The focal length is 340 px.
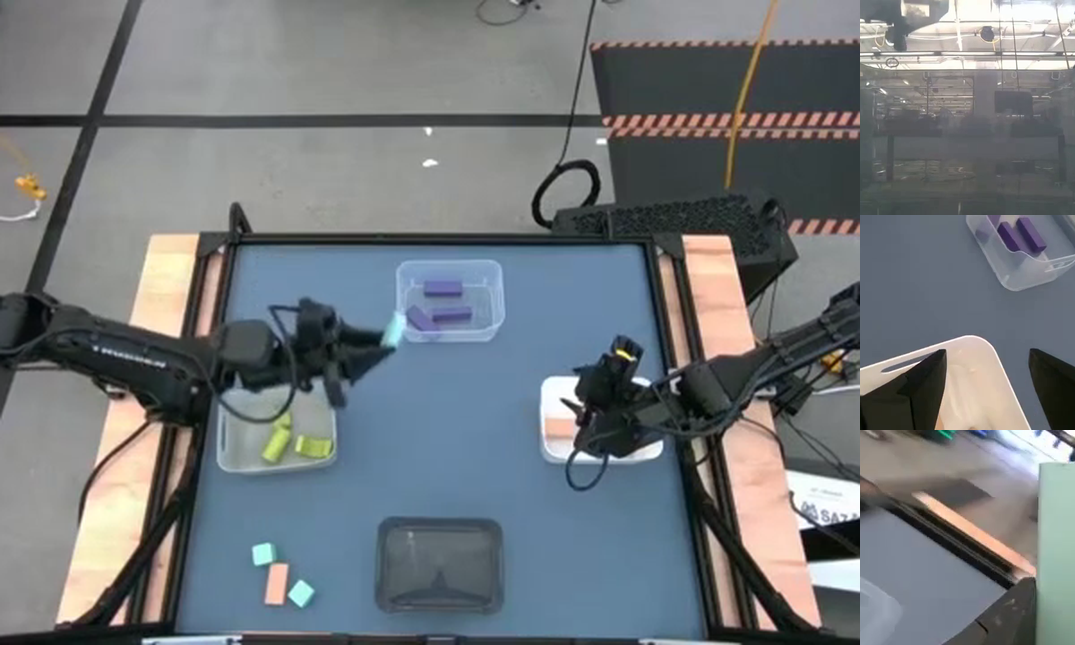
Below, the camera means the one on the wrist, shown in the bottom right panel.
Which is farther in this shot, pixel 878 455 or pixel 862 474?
pixel 878 455

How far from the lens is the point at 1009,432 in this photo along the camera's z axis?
15.784 ft

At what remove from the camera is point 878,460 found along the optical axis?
10.698 ft

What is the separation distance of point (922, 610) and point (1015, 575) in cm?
23.3

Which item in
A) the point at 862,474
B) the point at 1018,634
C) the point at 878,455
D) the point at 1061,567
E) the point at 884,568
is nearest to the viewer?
the point at 1018,634

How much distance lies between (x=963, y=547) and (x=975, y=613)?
171mm

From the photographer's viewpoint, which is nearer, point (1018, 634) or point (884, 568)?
point (1018, 634)

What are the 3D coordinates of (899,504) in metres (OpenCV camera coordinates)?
(-0.128, -0.066, 0.717)

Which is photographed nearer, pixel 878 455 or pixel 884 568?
pixel 884 568

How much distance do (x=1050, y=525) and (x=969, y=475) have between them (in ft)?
13.637

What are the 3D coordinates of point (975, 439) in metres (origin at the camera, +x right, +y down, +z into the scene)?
(0.137, -1.389, 4.941)

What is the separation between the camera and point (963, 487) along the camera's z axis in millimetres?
3716

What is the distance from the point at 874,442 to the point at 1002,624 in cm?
381.7

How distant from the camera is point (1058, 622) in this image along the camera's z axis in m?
0.092

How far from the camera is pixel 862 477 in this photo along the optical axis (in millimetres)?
2833

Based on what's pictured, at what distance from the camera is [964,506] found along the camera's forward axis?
3.296 m

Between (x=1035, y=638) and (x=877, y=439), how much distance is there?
3903 millimetres

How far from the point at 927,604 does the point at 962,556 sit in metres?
0.171

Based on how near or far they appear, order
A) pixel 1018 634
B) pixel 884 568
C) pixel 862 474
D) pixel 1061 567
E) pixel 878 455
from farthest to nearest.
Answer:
1. pixel 878 455
2. pixel 862 474
3. pixel 884 568
4. pixel 1061 567
5. pixel 1018 634

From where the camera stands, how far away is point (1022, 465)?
4.833 m

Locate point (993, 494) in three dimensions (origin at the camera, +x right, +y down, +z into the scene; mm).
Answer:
(315, -499, 3984)

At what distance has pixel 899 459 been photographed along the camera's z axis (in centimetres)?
354.7

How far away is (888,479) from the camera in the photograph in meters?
3.031
